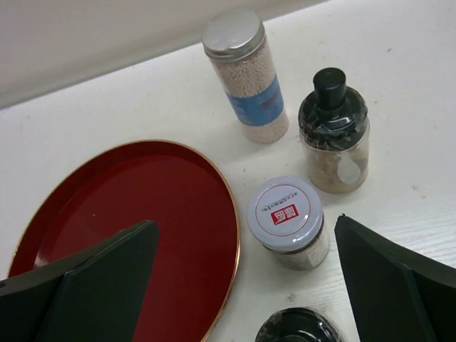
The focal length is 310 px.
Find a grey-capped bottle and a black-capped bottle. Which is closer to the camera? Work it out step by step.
Grey-capped bottle: pixel (245, 75), depth ≈ 29.7 cm
Black-capped bottle: pixel (334, 143), depth ≈ 26.6 cm
Compare the depths: 26.6 < 29.7
Closer to the camera: black-capped bottle
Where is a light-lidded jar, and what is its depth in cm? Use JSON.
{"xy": [286, 222], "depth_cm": 24.6}
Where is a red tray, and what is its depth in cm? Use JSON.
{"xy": [119, 222], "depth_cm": 40.0}
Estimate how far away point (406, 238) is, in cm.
30.7
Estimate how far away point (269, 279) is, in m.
0.324
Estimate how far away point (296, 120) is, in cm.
40.5
